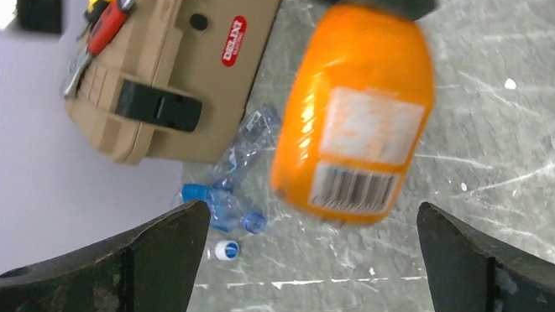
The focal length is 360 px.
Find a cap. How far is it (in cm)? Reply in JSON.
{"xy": [254, 219], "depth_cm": 54.0}
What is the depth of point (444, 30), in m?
0.394
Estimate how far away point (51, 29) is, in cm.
15.5
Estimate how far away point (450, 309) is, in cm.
10.9
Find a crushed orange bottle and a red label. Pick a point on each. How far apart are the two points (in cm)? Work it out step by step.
Crushed orange bottle: pixel (360, 101), depth ≈ 14.1 cm
Red label: pixel (232, 47), depth ≈ 55.9 cm
Gap across the image ≈ 22.4 cm
Depth gap = 55.9 - 14.1 = 41.8 cm
Distance = sqrt(gap across the image^2 + depth gap^2) = sqrt(22.4^2 + 41.8^2) = 47.4 cm
